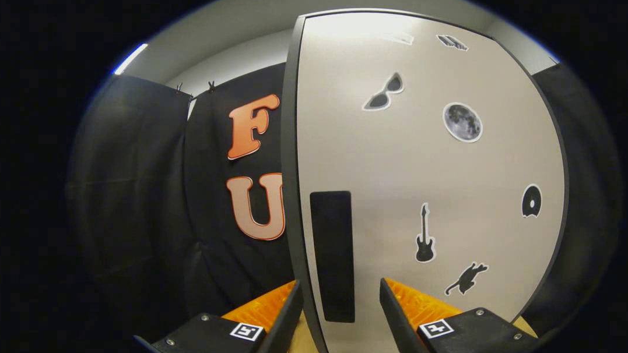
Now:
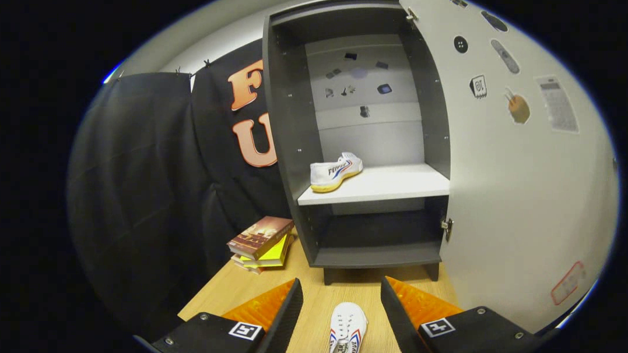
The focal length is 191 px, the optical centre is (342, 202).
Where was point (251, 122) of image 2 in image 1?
[249, 180]
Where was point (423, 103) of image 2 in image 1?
hidden
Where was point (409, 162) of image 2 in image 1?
hidden
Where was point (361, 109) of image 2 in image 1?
hidden
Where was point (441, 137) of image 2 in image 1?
hidden
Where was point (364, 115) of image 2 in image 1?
hidden
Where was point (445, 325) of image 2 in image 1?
on the gripper
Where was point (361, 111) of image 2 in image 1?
hidden
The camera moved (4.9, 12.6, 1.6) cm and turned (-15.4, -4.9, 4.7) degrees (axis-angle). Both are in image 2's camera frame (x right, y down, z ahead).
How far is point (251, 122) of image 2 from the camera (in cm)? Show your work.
In image 1: (249, 180)
Lens distortion: too large to triangulate
Estimated depth ≈ 69.8 cm
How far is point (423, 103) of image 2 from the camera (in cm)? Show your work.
In image 1: hidden, so can't triangulate
Estimated depth ≈ 42.9 cm
